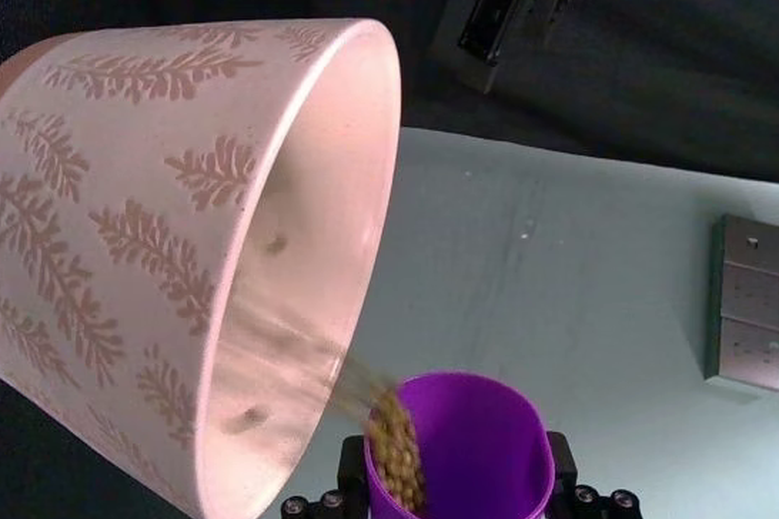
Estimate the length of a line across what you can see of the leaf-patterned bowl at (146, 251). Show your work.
Actual span ~ 10.3 cm
Opposite edges: (179, 27), (179, 508)
Span in the image = 508 - 27 = 481 px
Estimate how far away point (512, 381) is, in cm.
79.1
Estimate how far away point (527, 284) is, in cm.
85.5
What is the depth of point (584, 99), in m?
0.869
